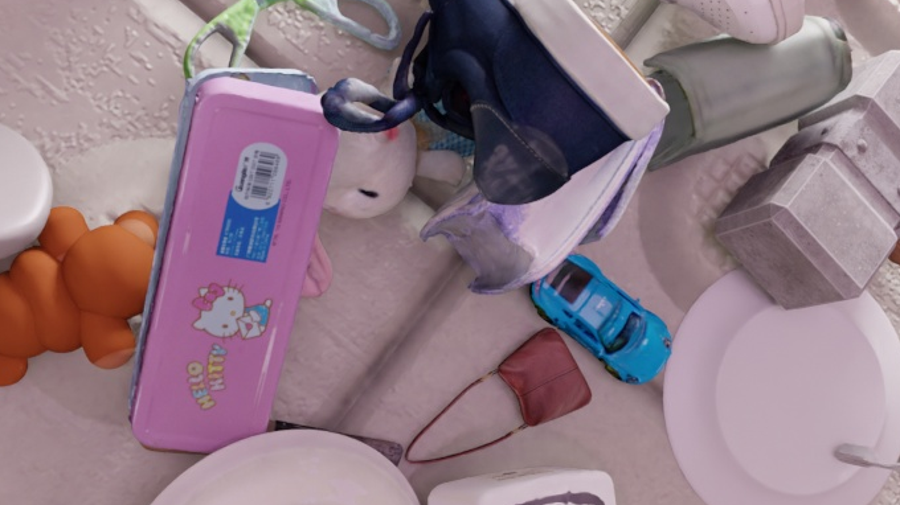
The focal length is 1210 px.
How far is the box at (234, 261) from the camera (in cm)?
64.0
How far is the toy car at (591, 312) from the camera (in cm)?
77.4
